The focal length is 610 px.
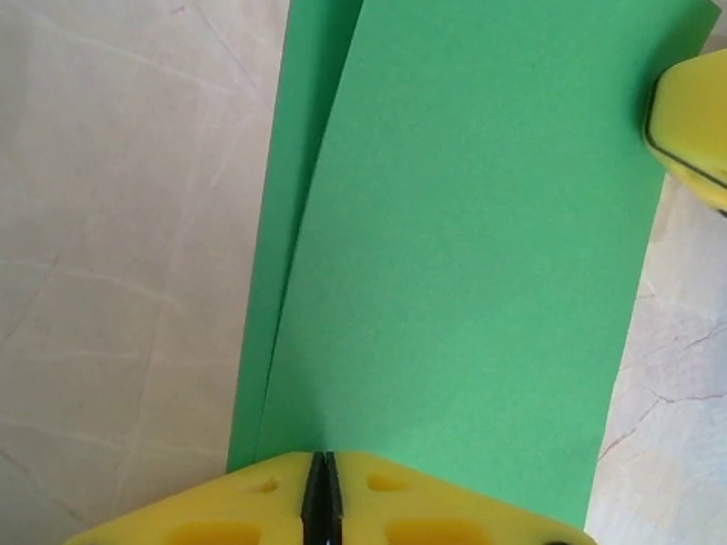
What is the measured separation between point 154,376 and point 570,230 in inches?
3.20

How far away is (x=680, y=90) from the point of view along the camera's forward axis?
4.50 inches

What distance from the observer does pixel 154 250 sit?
0.067 m

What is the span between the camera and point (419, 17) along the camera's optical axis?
0.268 ft

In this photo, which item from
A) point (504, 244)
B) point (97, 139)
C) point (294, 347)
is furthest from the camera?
point (504, 244)

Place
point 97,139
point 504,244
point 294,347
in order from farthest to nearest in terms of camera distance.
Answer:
point 504,244 → point 294,347 → point 97,139

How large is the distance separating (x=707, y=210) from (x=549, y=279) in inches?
2.65

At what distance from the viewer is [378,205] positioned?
0.283 feet

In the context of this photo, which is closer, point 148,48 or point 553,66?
point 148,48

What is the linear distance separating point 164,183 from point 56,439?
0.103ft

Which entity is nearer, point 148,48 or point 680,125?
point 148,48

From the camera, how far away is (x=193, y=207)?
0.226 ft

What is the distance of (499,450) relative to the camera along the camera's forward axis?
12.4cm

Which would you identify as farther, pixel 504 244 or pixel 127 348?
pixel 504 244

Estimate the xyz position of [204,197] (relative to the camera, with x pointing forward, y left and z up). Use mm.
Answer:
(69, 19, 9)

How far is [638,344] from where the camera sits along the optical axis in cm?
15.3

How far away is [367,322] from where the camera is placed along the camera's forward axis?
92mm

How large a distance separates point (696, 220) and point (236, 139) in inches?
5.10

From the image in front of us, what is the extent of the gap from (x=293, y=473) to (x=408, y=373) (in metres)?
0.028

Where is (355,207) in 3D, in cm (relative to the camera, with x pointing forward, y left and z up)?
(8.4, 0.1, 0.9)

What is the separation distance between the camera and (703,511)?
22.3cm

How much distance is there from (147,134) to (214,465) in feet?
0.148

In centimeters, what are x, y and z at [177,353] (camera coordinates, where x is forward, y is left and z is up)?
(7.3, 2.3, -1.0)
